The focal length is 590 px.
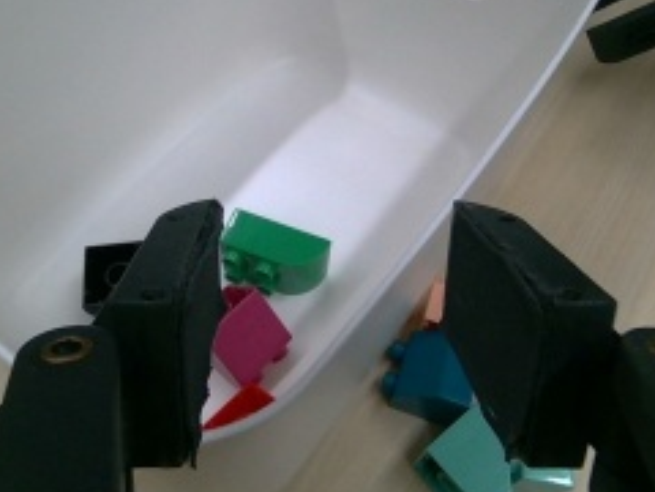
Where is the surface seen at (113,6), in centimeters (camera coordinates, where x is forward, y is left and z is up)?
(25.4, 9.6, 10.7)

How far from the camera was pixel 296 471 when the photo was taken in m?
0.239

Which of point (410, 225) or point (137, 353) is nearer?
point (137, 353)

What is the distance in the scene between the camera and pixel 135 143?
31.0 cm

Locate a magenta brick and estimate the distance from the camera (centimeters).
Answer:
(249, 337), 25.1 centimeters

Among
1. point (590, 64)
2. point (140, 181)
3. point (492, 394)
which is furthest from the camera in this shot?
point (590, 64)

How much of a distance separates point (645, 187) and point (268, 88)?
0.225 m

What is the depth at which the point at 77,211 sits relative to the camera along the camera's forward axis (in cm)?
29.4

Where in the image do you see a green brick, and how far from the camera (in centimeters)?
[277, 252], 26.4 centimeters

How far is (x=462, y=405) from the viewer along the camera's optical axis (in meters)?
0.243

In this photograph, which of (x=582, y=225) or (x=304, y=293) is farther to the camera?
(x=582, y=225)

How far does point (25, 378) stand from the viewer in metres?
0.063

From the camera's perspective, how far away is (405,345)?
27.2cm

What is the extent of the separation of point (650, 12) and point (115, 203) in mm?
296

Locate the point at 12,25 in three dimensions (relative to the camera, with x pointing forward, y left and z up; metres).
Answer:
(0.215, 0.121, 0.084)

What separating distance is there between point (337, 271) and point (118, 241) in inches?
4.41

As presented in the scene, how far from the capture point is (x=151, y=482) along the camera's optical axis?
0.807 feet

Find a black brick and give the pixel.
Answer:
(110, 271)

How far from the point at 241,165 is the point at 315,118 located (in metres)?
0.055

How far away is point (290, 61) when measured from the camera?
36.1 cm
